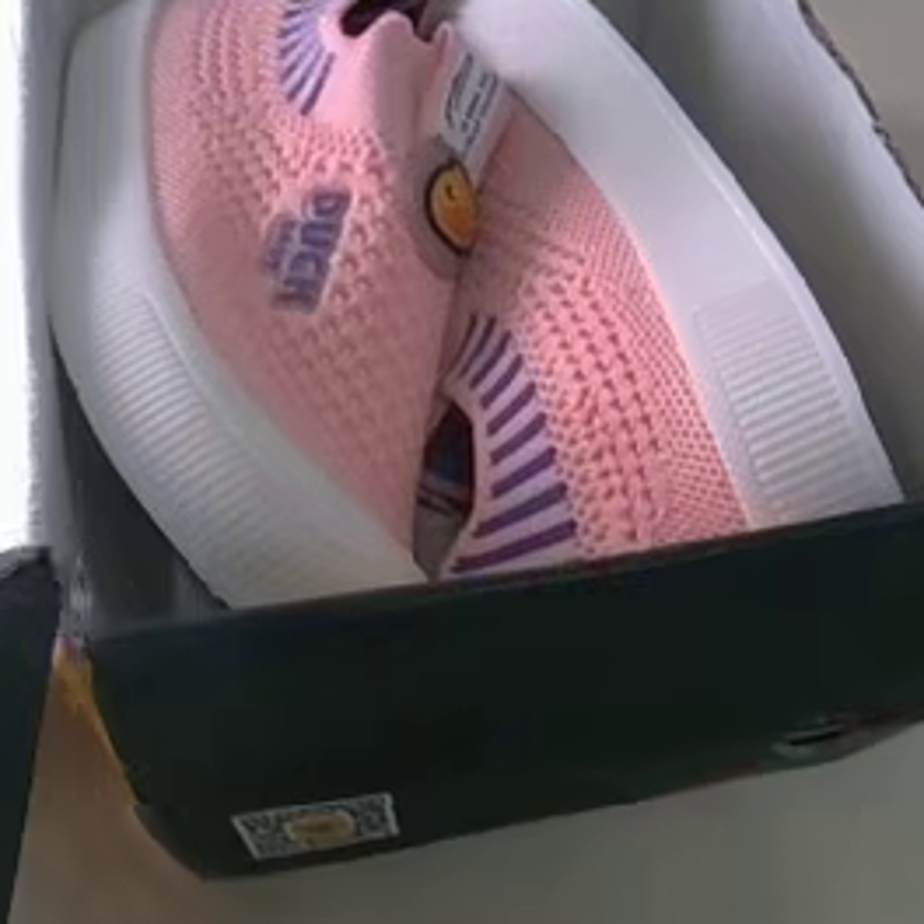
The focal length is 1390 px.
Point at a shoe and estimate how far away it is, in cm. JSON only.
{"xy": [260, 208], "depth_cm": 20.2}
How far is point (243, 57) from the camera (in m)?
0.215
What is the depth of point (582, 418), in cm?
19.2
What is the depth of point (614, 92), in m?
0.212
